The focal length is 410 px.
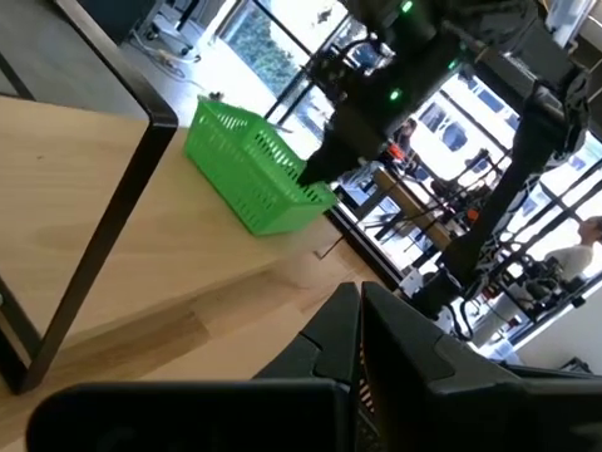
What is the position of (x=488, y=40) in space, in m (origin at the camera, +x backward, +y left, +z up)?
(-0.390, -0.185, 0.182)

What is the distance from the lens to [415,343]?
7.0 centimetres

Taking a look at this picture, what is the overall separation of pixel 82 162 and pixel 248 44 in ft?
12.63

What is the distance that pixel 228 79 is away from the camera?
372.5 centimetres

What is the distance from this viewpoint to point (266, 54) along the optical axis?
12.205ft

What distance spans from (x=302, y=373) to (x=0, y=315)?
20.7cm

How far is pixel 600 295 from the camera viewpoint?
324.2 cm

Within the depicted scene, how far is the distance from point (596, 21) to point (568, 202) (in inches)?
54.85

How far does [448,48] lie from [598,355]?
12.968ft

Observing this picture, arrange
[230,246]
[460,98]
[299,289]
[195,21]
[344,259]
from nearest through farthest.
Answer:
[230,246] < [299,289] < [344,259] < [460,98] < [195,21]

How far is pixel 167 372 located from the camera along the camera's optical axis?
29.0cm

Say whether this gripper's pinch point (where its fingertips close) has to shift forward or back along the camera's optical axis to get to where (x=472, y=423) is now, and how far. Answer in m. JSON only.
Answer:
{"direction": "back", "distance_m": 0.065}

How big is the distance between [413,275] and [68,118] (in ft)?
2.12

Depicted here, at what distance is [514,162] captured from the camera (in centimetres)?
59.2

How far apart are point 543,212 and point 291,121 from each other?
235.1cm

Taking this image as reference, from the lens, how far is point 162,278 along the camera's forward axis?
11.28 inches

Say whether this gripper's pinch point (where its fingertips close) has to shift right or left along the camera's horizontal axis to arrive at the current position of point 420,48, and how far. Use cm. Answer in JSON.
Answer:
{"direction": "right", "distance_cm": 9.8}

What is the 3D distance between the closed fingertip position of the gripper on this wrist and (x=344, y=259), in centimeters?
60.5

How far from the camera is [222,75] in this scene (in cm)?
371.0

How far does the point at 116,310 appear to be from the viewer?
0.24 meters

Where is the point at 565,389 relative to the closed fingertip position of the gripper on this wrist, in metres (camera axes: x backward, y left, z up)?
(0.075, -0.007, 0.006)

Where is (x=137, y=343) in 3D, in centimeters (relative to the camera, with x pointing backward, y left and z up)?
(-29.0, 11.5, -8.3)

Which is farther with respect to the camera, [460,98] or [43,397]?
[460,98]

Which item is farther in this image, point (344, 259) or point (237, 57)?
point (237, 57)

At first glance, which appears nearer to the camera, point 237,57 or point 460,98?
point 460,98

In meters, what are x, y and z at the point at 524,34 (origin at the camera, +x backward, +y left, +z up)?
(-0.414, -0.236, 0.201)

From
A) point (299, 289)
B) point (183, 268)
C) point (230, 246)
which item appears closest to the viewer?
point (183, 268)
